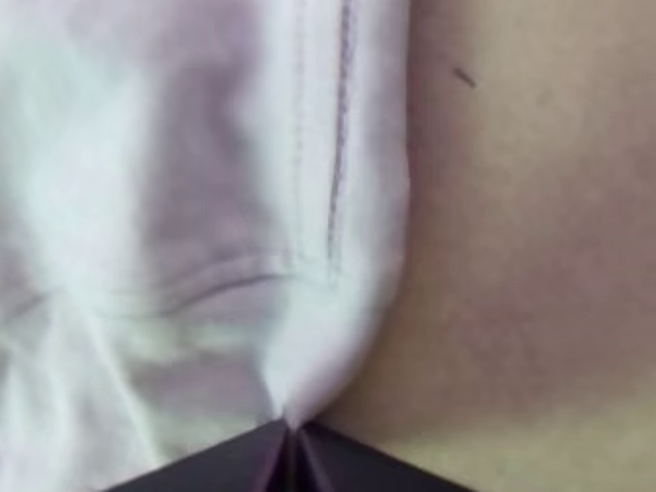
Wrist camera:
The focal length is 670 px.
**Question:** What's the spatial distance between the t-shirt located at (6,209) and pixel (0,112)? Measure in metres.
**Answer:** 0.017

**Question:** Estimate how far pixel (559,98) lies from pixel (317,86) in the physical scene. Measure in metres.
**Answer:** 0.036

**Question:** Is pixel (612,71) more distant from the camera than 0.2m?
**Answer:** No

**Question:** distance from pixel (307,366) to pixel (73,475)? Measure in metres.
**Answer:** 0.054

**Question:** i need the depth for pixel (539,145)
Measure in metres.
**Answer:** 0.096

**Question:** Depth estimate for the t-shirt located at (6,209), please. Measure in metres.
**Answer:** 0.108

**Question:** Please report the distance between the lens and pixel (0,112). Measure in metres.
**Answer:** 0.102

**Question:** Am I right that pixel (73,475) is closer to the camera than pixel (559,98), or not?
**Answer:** No

